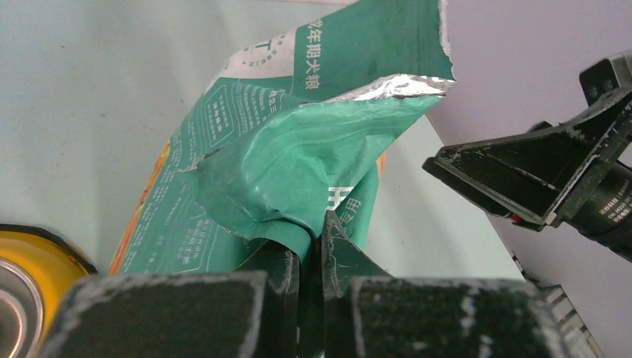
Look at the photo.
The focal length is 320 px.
pixel (152, 151) range from camera: 17.0 inches
depth to pixel (465, 265): 21.5 inches
spatial distance pixel (465, 265) to pixel (206, 180): 21.4 inches
relative depth pixel (255, 32) wrt pixel (156, 110): 5.9 inches
distance camera to pixel (398, 111): 5.1 inches
